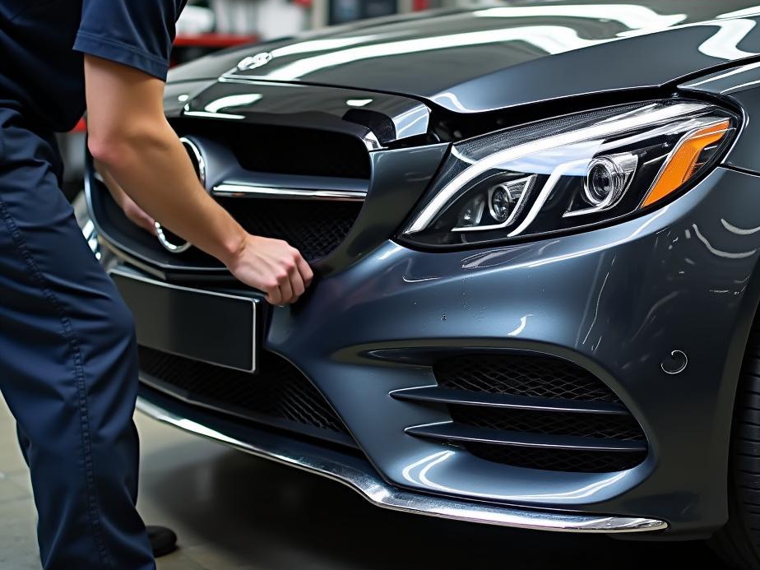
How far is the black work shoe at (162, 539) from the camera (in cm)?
176.3
